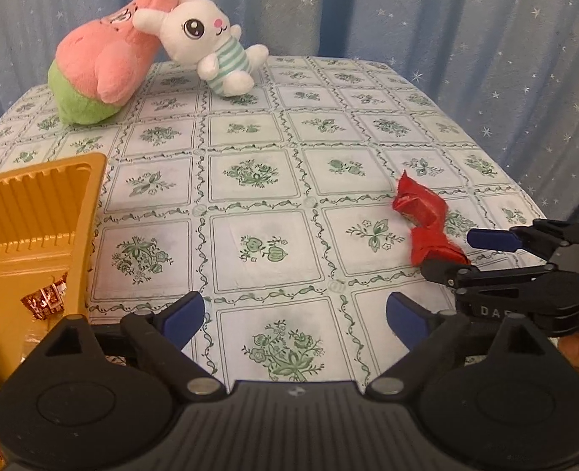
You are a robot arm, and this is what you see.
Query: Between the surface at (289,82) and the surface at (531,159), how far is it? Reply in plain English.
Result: About 94.0 centimetres, straight-line.
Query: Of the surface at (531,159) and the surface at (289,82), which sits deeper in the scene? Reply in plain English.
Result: The surface at (531,159) is more distant.
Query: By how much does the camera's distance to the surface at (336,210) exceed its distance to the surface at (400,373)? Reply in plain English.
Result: My estimate is 22.1 centimetres.
